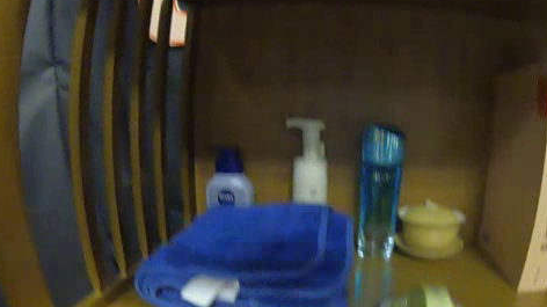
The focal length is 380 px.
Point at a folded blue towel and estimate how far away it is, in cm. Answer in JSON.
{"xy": [254, 263], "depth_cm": 31.1}
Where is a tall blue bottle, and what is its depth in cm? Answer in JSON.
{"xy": [380, 188], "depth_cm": 45.8}
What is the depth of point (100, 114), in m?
0.29
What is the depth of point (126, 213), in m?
0.34
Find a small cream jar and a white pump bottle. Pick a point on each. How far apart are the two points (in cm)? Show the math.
Small cream jar: pixel (431, 228), depth: about 43.9 cm
White pump bottle: pixel (308, 165), depth: about 47.4 cm
Difference in the image plane: about 17.2 cm
Depth difference = 47.4 - 43.9 = 3.5 cm
Straight-line distance = sqrt(difference in the image plane^2 + depth difference^2) = sqrt(17.2^2 + 3.5^2) = 17.6 cm
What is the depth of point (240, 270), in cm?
30.4
